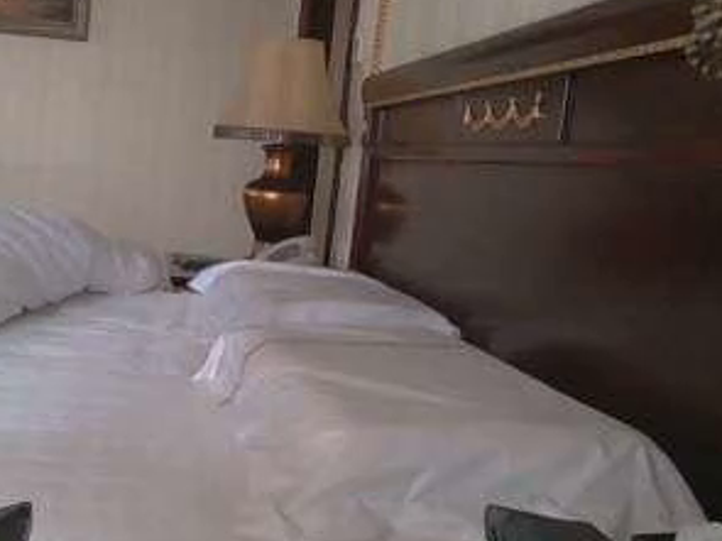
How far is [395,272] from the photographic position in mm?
2314

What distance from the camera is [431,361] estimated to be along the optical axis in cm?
130.8

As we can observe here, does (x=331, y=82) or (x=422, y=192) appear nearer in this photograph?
(x=422, y=192)

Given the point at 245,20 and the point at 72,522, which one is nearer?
the point at 72,522

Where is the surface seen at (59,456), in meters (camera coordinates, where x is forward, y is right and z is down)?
(1.040, -0.339, 0.211)

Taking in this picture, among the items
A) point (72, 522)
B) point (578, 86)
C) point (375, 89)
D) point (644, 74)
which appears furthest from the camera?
point (375, 89)

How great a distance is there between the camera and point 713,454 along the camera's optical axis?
1069 millimetres

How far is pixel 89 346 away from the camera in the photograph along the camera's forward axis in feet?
5.511

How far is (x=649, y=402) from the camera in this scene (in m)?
1.197

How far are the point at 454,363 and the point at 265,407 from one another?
285 mm

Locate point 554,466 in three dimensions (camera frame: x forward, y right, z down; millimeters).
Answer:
(955, 183, 190)

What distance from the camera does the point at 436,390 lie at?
3.640 feet

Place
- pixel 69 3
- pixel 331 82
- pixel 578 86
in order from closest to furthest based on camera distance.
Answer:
pixel 578 86 → pixel 331 82 → pixel 69 3

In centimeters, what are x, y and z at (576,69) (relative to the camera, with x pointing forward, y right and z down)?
(145.2, 30.3, -28.8)

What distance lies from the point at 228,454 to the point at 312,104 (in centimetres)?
194.0

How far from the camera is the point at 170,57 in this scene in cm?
412.9

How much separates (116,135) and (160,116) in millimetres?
211

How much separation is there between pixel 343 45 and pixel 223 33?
3.700 feet

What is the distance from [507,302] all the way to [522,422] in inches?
25.99

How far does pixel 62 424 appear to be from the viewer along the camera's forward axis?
116.4 centimetres

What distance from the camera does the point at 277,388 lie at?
3.789 ft

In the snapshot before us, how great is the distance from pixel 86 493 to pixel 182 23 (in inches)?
136.70

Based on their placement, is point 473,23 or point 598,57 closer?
point 598,57
